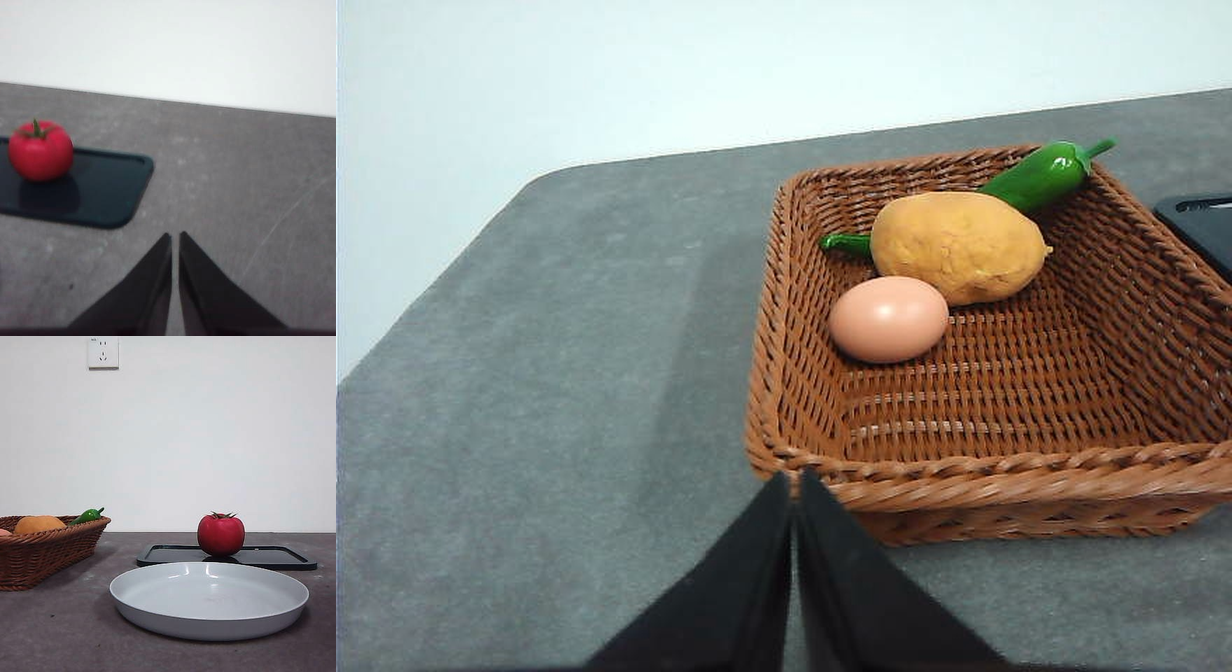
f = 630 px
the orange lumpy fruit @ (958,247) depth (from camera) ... 326 mm
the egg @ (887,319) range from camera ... 305 mm
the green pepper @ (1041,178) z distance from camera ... 367 mm
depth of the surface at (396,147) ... 693 mm
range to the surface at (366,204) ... 717 mm
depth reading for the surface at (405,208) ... 725 mm
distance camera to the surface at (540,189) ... 675 mm
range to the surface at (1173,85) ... 700 mm
